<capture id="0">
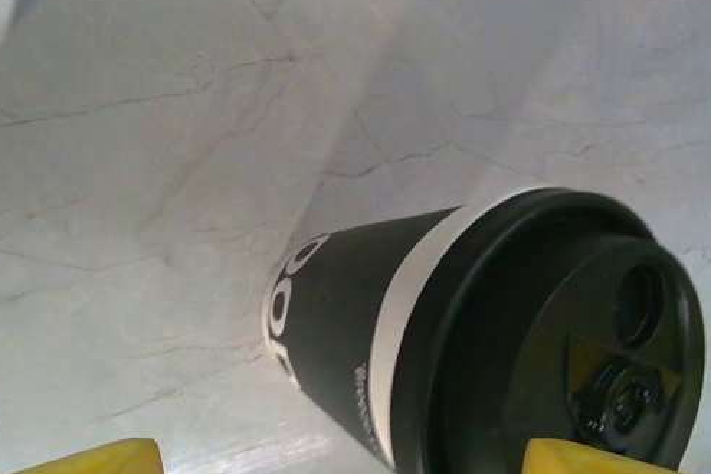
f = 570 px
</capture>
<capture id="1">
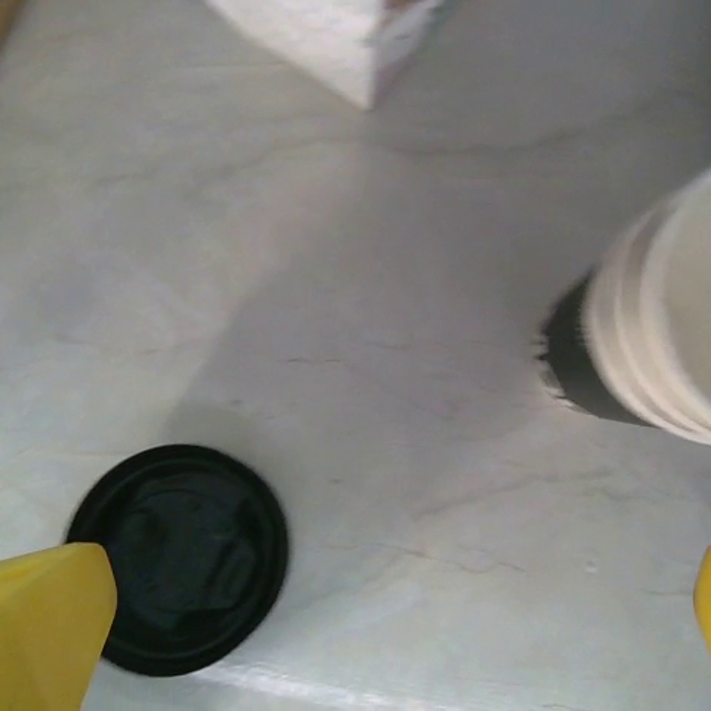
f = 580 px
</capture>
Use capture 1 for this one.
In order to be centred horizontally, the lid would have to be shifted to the right.
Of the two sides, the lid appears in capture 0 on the right.
